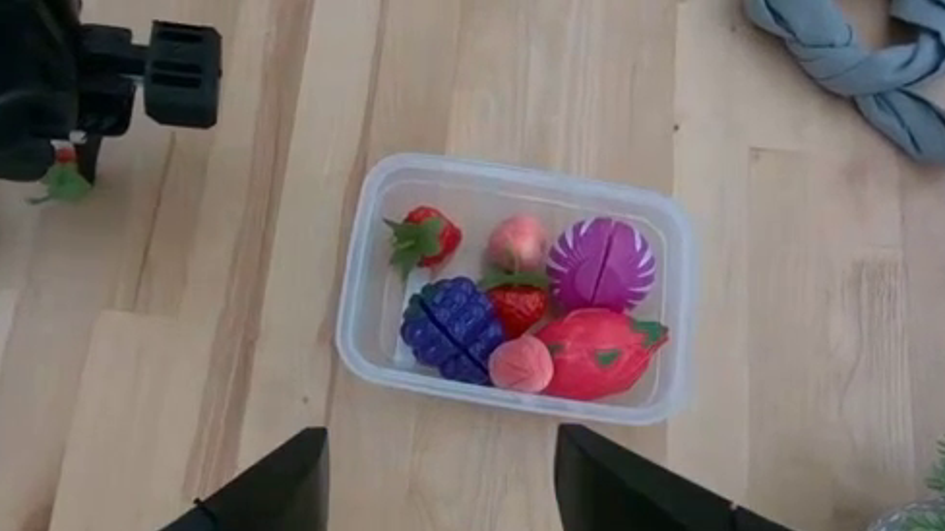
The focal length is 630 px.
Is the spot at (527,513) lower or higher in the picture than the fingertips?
lower

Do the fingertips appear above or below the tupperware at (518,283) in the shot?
below

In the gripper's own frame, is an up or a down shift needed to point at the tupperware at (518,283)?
down

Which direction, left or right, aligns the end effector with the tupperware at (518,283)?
right

